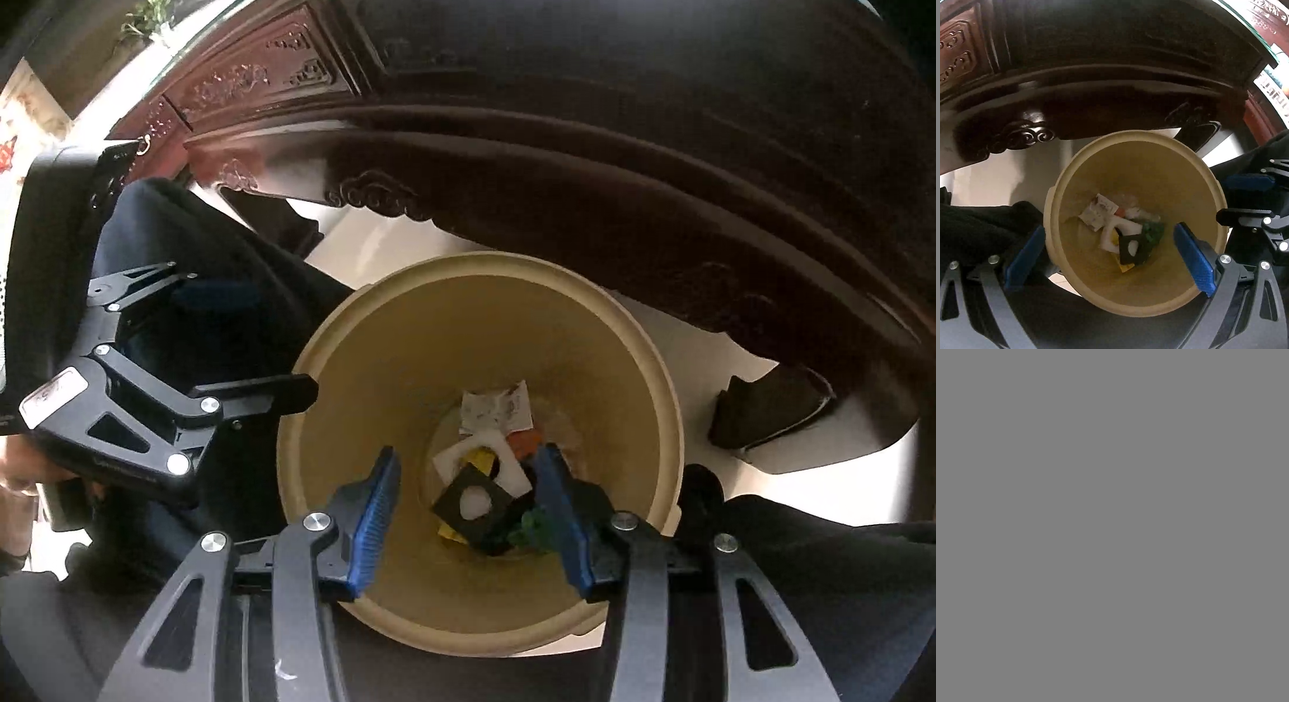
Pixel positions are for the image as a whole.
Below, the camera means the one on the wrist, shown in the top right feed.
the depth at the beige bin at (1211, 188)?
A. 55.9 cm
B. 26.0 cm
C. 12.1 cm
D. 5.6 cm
B
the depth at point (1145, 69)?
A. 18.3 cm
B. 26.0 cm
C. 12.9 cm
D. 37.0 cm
A
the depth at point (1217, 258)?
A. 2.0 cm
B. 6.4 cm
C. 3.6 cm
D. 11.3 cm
B
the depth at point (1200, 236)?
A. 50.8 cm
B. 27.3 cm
B
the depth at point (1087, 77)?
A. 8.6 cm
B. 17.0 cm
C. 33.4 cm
B
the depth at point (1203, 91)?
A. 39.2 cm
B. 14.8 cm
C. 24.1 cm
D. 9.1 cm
C
